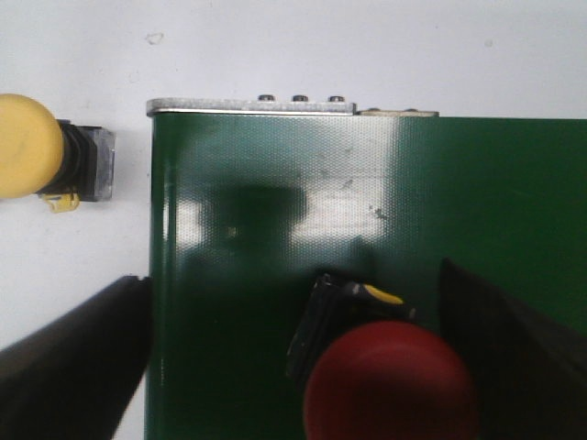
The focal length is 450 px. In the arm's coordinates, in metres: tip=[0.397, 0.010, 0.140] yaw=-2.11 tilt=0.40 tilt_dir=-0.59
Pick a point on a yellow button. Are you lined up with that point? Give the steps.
Yellow button: at (31, 139)
Where the gripper would land: (285, 294)
Offset right in the picture ~ -0.093 m
Offset up in the picture ~ 0.055 m
Picture right, in the arm's axes = (cos(yaw), sin(yaw)) = (cos(-2.11), sin(-2.11)) = (-0.513, -0.858)
Picture up, in the arm's axes = (-sin(yaw), cos(yaw)) = (0.858, -0.513)
Move = offset right * picture right + offset up * picture up = -0.093 * (-0.513, -0.858) + 0.055 * (0.858, -0.513) = (0.095, 0.052) m
Target = tip + move = (0.397, 0.010) + (0.095, 0.052) = (0.492, 0.062) m
Length of the move = sqrt(0.095**2 + 0.052**2) = 0.108 m
Lined up (within 0.02 m)? 0.108 >= 0.02, so no
